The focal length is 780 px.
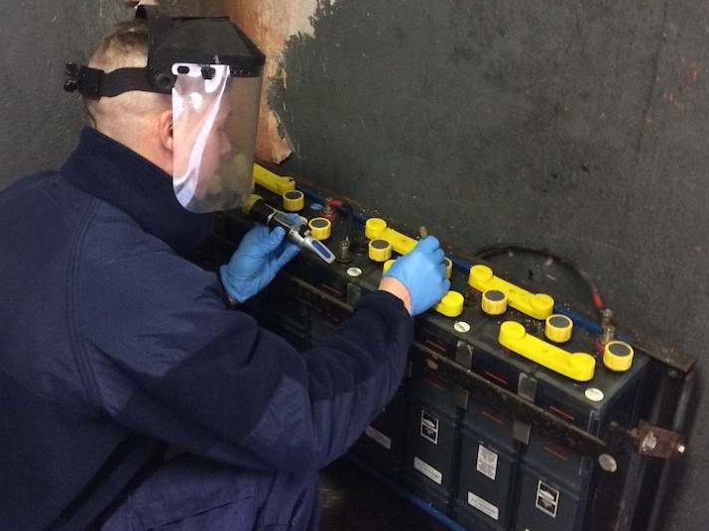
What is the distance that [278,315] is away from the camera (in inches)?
63.9

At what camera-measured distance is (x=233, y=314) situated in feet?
3.55

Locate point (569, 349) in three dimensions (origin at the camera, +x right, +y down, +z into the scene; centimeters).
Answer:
(34, 13, 123)

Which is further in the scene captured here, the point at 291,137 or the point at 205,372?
the point at 291,137

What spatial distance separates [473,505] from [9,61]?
1.32 m

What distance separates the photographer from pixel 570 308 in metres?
1.35

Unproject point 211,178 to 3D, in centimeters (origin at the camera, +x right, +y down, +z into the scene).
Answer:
(-23, -14, 125)

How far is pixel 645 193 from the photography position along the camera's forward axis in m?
1.26

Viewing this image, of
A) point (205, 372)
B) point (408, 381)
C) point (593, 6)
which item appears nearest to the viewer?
point (205, 372)

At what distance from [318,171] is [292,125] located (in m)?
0.13

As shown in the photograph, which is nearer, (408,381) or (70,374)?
(70,374)

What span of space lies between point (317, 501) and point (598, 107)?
816 millimetres

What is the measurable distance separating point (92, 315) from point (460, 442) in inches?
27.8

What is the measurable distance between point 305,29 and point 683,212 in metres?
0.88

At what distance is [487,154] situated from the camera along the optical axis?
57.6 inches

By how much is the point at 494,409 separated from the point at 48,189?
0.79 meters

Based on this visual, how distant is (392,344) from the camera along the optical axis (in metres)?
1.21

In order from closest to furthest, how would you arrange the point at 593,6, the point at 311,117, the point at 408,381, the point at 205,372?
the point at 205,372 → the point at 593,6 → the point at 408,381 → the point at 311,117

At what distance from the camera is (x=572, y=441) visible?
1.18m

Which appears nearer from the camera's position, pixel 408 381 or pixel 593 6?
pixel 593 6

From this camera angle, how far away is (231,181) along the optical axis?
1.31 m

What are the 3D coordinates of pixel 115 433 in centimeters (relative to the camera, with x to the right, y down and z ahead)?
(-35, 25, 113)

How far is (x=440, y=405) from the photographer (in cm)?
140
